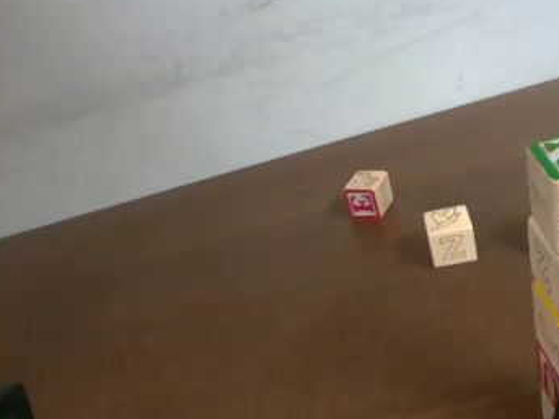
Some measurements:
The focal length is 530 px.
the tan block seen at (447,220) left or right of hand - Right
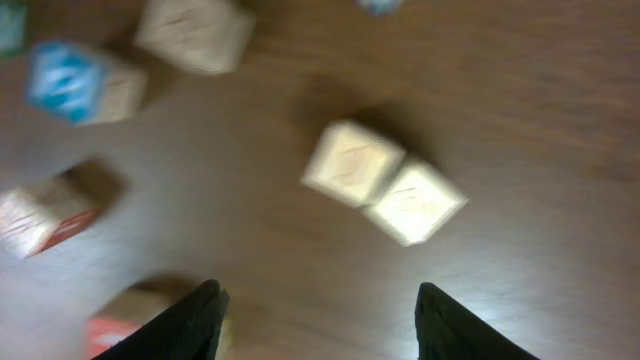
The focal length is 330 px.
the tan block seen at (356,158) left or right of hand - Right
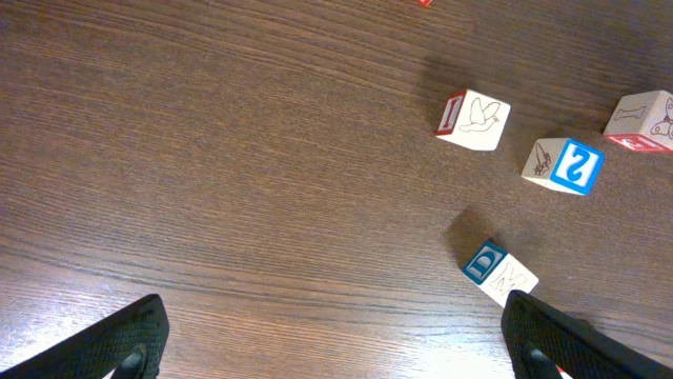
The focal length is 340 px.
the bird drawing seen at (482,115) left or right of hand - Right
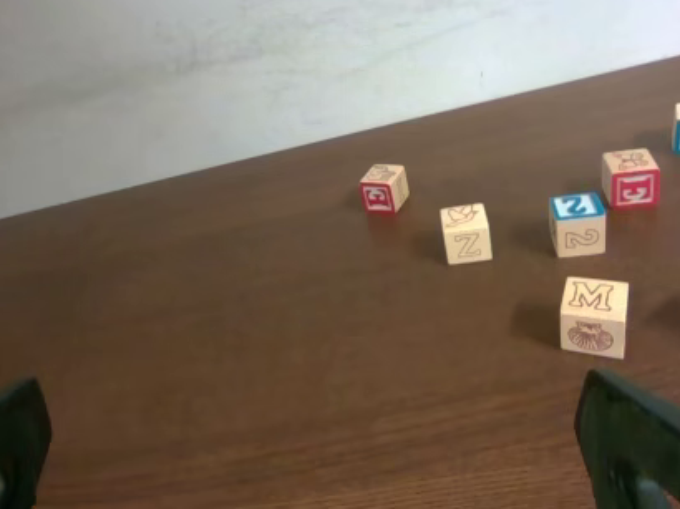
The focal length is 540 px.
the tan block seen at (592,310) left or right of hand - Right
